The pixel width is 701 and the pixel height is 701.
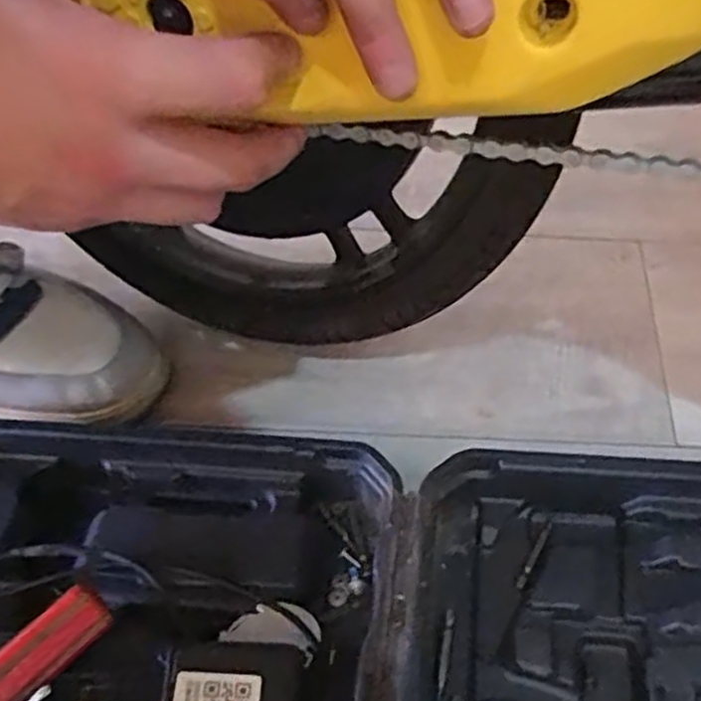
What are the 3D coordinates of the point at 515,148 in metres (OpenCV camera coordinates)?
(0.076, -0.091, 0.346)

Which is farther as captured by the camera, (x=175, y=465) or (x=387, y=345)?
(x=387, y=345)

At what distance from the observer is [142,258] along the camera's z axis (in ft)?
1.715

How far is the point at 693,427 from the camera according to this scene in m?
0.454

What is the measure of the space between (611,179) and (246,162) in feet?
1.359

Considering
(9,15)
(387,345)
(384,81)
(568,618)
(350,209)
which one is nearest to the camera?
(9,15)

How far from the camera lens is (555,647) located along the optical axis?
1.133 ft

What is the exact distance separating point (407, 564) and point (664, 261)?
1.124 feet

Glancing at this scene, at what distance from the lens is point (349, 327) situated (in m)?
0.473

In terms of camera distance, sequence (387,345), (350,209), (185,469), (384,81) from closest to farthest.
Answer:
(384,81) < (185,469) < (350,209) < (387,345)

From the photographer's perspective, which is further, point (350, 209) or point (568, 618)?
point (350, 209)

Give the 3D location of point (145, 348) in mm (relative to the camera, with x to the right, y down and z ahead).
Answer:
(-126, 1, 489)

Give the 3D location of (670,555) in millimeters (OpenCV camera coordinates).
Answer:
(171, 109, 372)

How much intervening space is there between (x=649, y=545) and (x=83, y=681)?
29.1 cm

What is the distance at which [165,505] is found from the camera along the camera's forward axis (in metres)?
0.422

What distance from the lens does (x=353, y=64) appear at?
0.282 metres

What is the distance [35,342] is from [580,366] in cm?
34.4

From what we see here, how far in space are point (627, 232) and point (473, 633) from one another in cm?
35.4

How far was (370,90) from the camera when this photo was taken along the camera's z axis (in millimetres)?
283

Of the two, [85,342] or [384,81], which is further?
[85,342]

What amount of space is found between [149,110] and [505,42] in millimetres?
120

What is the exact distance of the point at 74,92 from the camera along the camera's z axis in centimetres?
25.1

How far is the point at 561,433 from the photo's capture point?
0.464 meters
